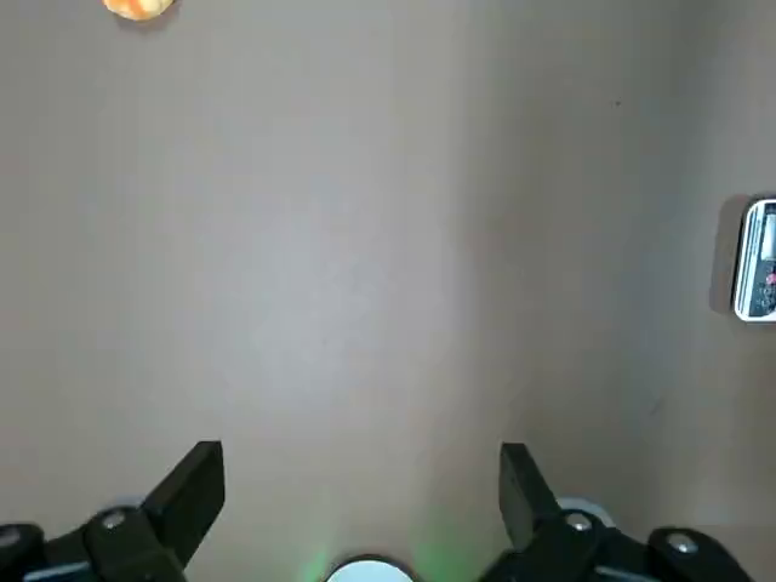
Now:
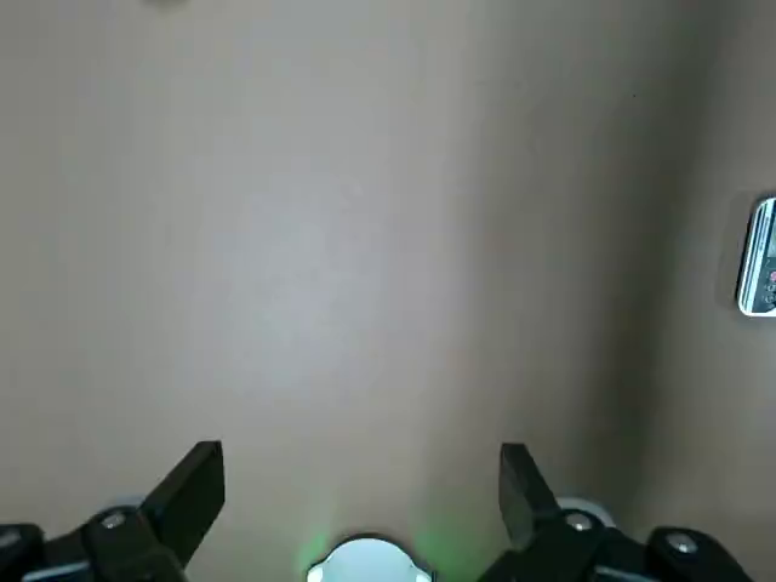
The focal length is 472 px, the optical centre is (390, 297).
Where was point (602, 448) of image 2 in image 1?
[603, 459]
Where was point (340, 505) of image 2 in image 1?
[338, 526]
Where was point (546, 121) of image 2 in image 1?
[531, 132]
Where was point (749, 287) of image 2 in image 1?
[745, 292]
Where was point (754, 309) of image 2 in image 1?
[751, 314]
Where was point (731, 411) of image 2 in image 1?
[733, 418]
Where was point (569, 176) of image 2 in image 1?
[557, 185]
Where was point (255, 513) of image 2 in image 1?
[252, 537]
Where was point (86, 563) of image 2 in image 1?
on the gripper
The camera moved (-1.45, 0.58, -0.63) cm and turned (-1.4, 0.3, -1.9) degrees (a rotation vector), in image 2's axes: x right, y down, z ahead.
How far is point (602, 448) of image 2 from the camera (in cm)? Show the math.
Same point in image 1: (603, 459)
Lens distortion: small
Corrected for the turn = (603, 459) rotated by (1.4, -0.3, 1.9) degrees = (593, 453)
Shift in x = 593 - 602 = -9 px, too small to triangulate
Depth by eye ~ 66.0 cm
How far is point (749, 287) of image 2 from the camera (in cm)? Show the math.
Same point in image 1: (745, 292)
Lens distortion: small
Corrected for the turn = (745, 292) rotated by (1.4, -0.3, 1.9) degrees = (741, 292)
Shift in x = 741 - 749 = -8 px, too small to triangulate
Depth by eye ~ 58.5 cm
